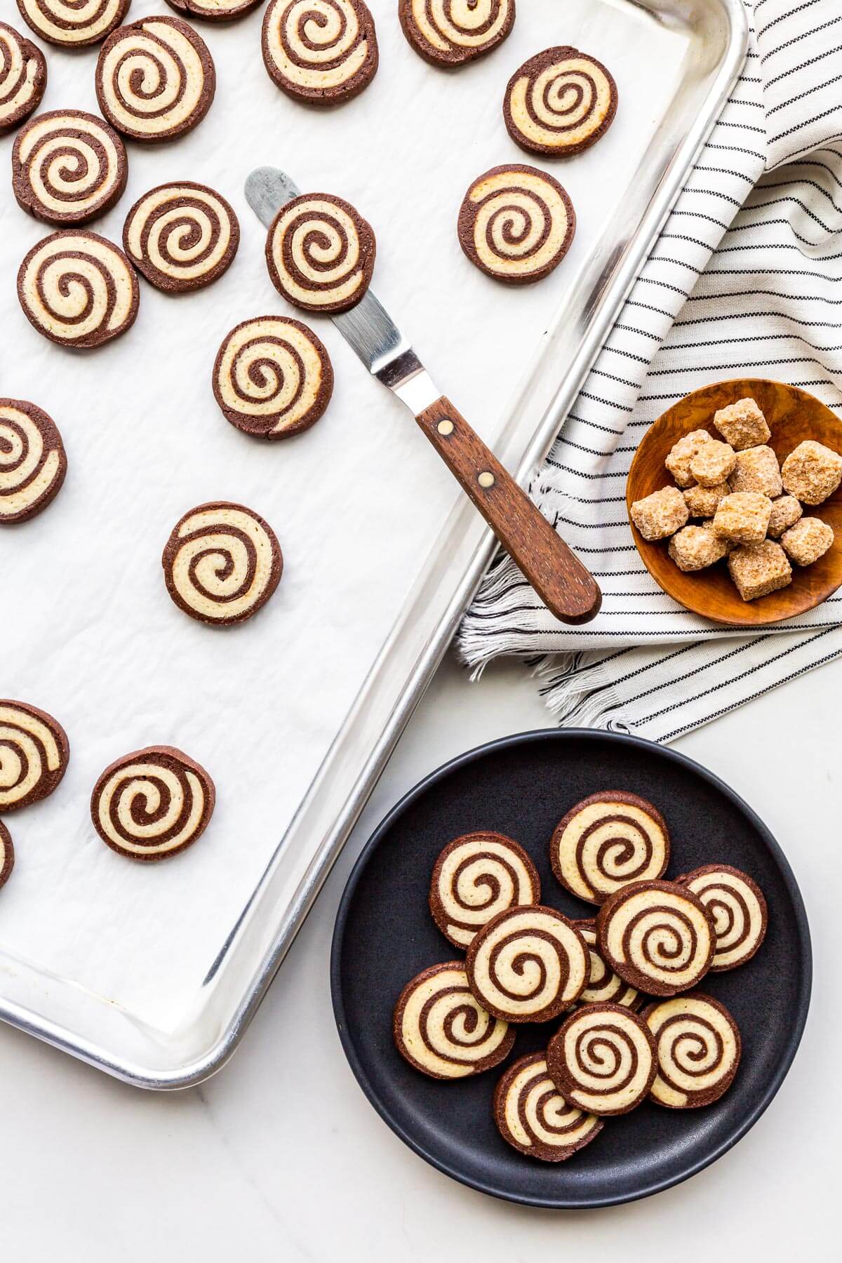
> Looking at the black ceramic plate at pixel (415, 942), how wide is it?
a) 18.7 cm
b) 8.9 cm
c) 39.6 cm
a
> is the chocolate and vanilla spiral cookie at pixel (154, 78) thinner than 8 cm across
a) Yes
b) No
a
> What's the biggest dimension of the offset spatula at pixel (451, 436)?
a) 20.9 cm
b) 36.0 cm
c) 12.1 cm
a
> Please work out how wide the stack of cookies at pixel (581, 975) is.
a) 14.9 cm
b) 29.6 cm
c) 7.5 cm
a
